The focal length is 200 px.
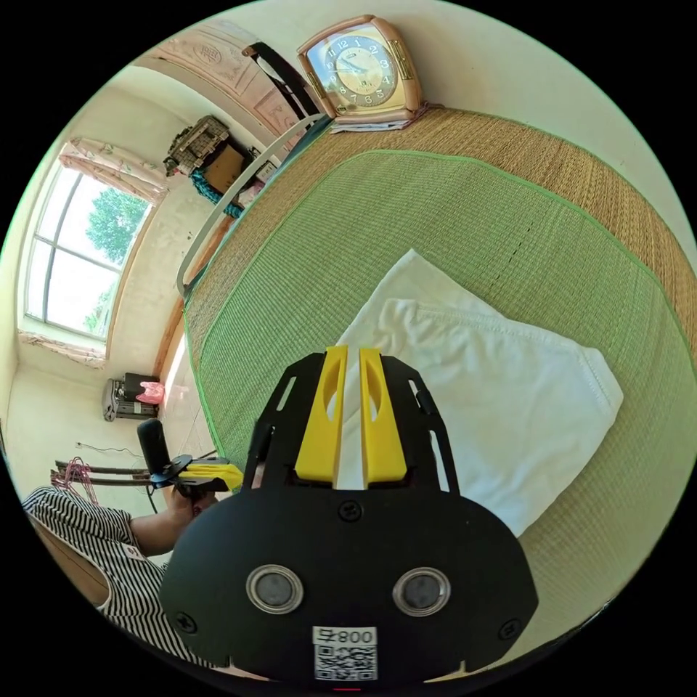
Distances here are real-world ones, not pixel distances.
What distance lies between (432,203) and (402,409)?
33.4cm

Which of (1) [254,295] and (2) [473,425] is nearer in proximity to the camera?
(2) [473,425]

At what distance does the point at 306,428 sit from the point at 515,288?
0.264 metres

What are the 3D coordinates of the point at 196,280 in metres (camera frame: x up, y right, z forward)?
(0.315, -0.658, 0.678)

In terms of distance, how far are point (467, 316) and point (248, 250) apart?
0.579 m

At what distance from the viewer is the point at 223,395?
1.361ft

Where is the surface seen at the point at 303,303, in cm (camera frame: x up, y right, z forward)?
(9.1, -8.5, 34.4)

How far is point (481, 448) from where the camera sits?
0.177 m

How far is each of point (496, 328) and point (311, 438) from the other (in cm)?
21.7

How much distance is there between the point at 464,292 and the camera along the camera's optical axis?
21.1 centimetres

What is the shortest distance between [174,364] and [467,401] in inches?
137.43

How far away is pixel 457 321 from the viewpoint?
0.210m

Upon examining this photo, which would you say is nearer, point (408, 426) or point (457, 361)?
point (408, 426)

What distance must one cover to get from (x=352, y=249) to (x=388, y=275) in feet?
0.322

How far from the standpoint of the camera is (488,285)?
20.3 cm

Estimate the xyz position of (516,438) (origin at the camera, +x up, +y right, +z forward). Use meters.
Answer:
(-0.089, 0.175, 0.160)

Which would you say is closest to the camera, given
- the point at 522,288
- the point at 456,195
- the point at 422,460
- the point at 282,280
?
the point at 422,460

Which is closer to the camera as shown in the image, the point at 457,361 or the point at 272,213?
the point at 457,361

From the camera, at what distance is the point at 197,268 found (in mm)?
2228

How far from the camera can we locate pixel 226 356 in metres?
0.439

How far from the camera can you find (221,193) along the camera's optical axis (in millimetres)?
1364

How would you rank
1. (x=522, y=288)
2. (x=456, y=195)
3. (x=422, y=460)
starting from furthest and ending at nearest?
(x=456, y=195)
(x=522, y=288)
(x=422, y=460)

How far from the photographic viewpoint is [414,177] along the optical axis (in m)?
0.279
